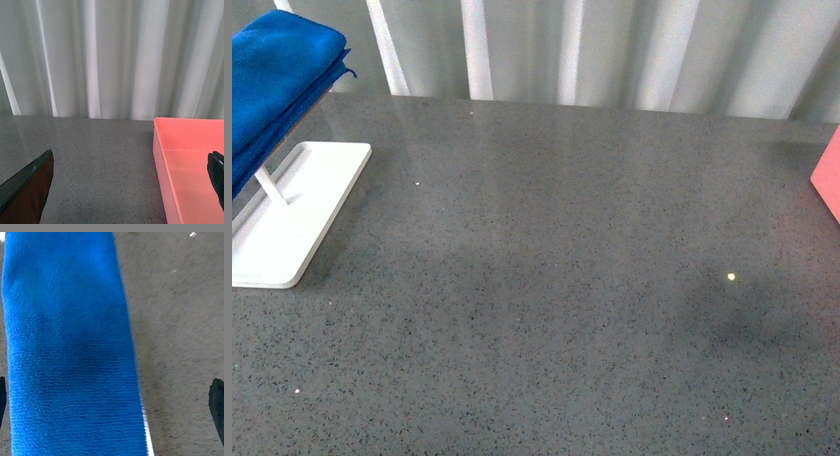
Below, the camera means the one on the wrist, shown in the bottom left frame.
depth of the towel at [71, 357]
Use centimeters. Number only.
=> 16.9
Estimate, in the real 3D scene, the distance from the towel at [71, 357] to point [200, 234]. Use centimeters. Number only.
=> 32.2
From point [112, 425], how far is point [96, 258], in centimeters? Number only.
=> 12.7
